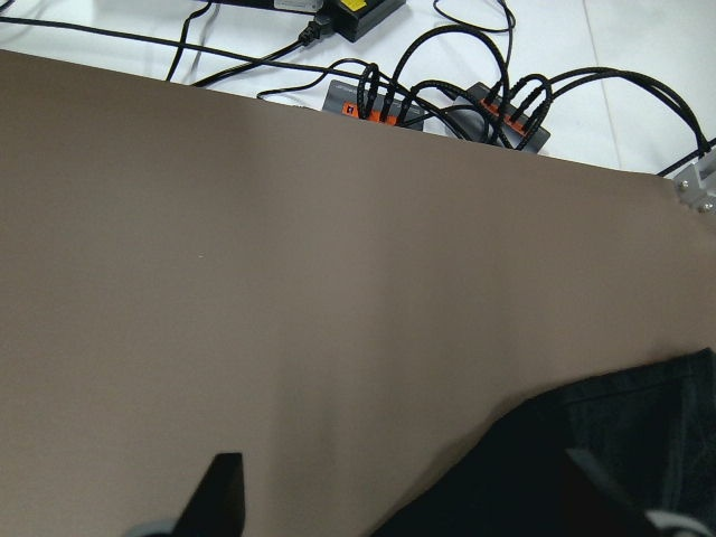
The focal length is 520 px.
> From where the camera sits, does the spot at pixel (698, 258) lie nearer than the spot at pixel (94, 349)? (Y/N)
N
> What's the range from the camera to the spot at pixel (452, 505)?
approx. 27.8 cm
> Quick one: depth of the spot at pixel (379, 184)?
approx. 35.9 cm
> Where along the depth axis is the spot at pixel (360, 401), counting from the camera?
approx. 29.4 cm
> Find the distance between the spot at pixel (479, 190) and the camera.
approx. 37.3 cm
